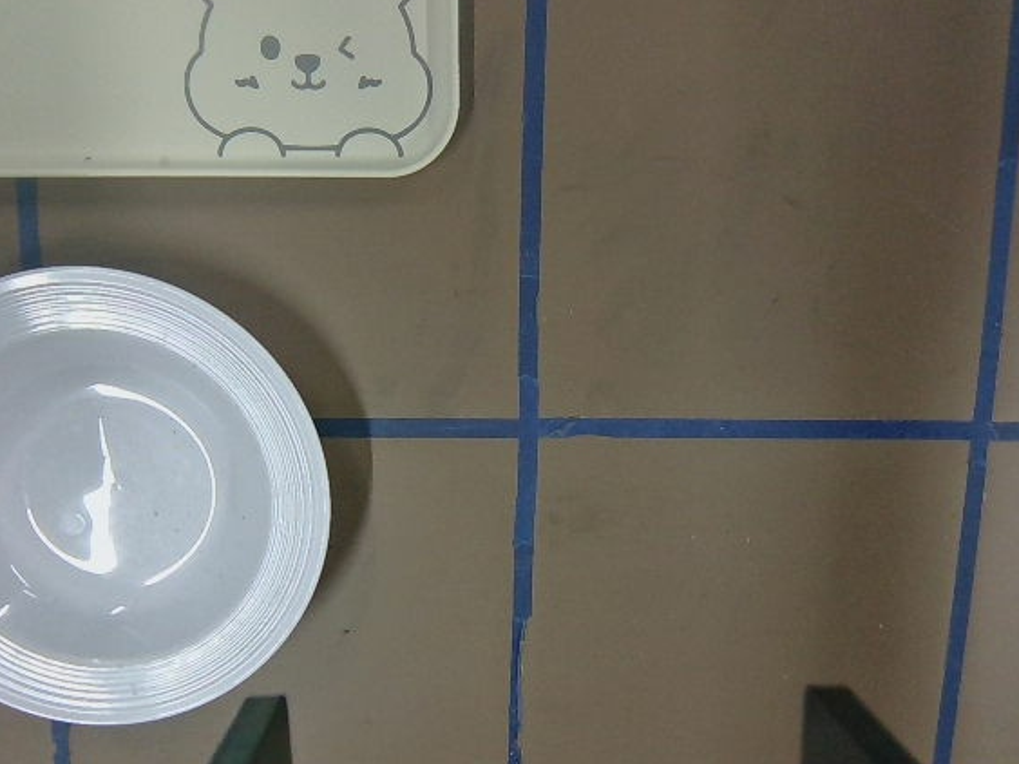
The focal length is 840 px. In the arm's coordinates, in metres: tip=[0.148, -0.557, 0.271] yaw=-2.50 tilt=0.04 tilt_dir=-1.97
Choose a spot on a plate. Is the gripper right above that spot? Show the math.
Plate: at (95, 495)
Where the gripper would land: (485, 469)
Gap right in the picture ≈ -0.196 m
Gap up in the picture ≈ -0.006 m
Picture right, in the arm's axes = (cos(yaw), sin(yaw)) = (cos(-2.50), sin(-2.50)) = (-0.801, -0.598)
Picture up, in the arm's axes = (-sin(yaw), cos(yaw)) = (0.598, -0.801)
Move = gap right × picture right + gap up × picture up = -0.196 × (-0.801, -0.598) + (-0.006) × (0.598, -0.801) = (0.153, 0.122) m
Goal = tip + move = (0.148, -0.557) + (0.153, 0.122) = (0.301, -0.435) m
Distance to move = √(0.153² + 0.122²) = 0.196 m
Lined up (within 0.02 m)? 0.196 ≥ 0.02, so no
